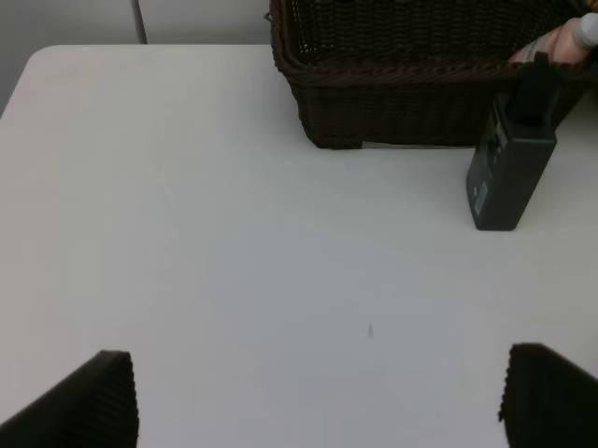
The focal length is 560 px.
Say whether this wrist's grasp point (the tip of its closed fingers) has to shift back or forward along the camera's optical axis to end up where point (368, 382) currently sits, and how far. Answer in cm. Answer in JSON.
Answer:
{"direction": "forward", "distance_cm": 26.5}

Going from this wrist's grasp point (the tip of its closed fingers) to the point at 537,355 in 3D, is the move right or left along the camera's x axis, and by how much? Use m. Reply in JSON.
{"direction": "right", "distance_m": 0.042}

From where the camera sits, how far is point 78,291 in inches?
16.93

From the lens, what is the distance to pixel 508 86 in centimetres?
46.4

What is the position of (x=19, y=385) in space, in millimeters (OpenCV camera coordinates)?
(-190, 106, 381)

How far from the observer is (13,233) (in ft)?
1.523

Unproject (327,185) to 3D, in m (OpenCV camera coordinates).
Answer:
(0.021, -0.038, 0.509)

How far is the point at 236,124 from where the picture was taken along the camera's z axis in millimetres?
559

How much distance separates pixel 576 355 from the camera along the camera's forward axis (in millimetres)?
407

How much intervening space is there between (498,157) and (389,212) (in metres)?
0.104

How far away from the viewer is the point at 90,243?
1.509 feet

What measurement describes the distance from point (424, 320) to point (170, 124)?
1.011 feet

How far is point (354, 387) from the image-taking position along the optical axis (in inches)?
15.20

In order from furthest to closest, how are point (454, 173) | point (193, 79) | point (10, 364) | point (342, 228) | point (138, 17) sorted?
1. point (138, 17)
2. point (193, 79)
3. point (454, 173)
4. point (342, 228)
5. point (10, 364)

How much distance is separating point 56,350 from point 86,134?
22.8 centimetres

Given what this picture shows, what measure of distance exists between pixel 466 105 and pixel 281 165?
6.71 inches

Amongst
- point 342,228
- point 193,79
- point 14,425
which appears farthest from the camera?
point 193,79

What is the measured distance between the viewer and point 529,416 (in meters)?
0.111

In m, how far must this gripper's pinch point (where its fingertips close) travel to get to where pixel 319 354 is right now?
0.284

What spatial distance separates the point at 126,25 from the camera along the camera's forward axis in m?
0.662

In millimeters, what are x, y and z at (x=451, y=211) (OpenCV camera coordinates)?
(128, -14, 493)

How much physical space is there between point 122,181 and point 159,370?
189 mm

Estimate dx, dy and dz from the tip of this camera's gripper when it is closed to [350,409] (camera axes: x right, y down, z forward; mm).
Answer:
(28, 90, 253)

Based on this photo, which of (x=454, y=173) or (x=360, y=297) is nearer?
(x=360, y=297)

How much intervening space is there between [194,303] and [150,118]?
0.735ft

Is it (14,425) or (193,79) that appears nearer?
(14,425)

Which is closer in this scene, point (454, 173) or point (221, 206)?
point (221, 206)
